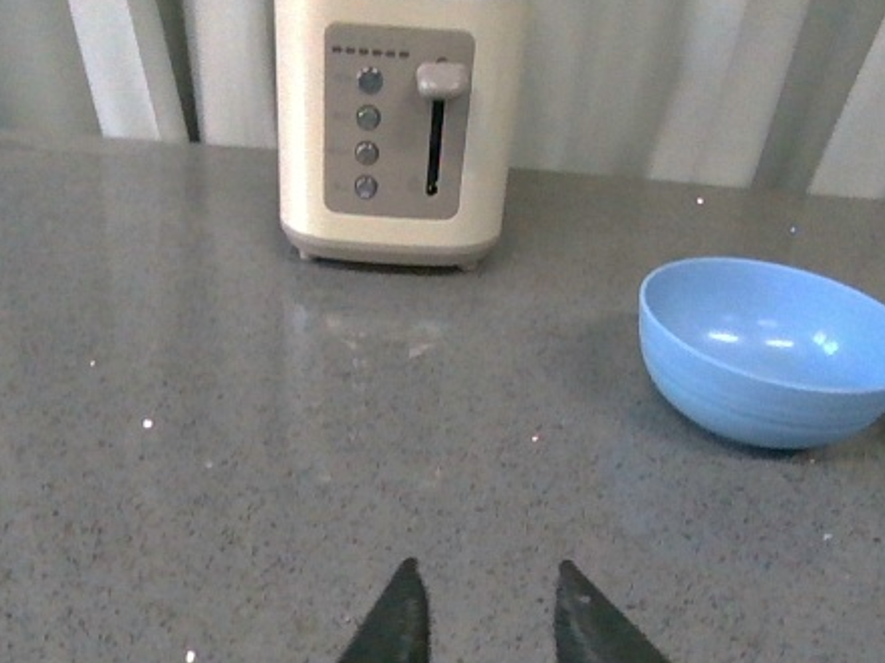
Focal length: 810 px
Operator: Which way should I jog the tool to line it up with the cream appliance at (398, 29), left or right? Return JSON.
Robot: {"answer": "left"}
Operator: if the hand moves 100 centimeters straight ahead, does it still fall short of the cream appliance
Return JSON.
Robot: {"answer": false}
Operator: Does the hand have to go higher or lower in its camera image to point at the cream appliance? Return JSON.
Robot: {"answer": "up"}
